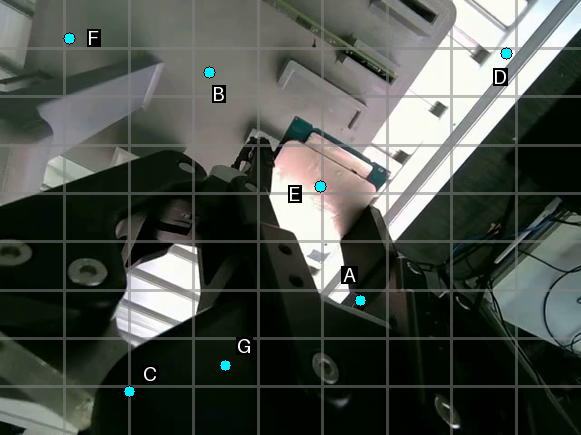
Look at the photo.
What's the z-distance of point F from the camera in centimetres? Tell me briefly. I'd say 21.7 centimetres.
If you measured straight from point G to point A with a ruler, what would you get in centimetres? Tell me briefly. Around 7.5 centimetres.
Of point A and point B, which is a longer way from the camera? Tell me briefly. The more distant is point B.
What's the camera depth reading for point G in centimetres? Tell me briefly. Its depth is about 6.5 centimetres.
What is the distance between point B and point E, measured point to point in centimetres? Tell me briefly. Around 12.8 centimetres, point to point.
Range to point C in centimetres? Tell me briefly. Roughly 5.4 centimetres from the viewpoint.
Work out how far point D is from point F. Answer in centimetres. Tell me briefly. Looks like 27.1 centimetres.
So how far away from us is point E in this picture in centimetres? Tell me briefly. The camera is 14.4 centimetres from point E.
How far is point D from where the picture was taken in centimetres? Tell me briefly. 22.4 centimetres, roughly.
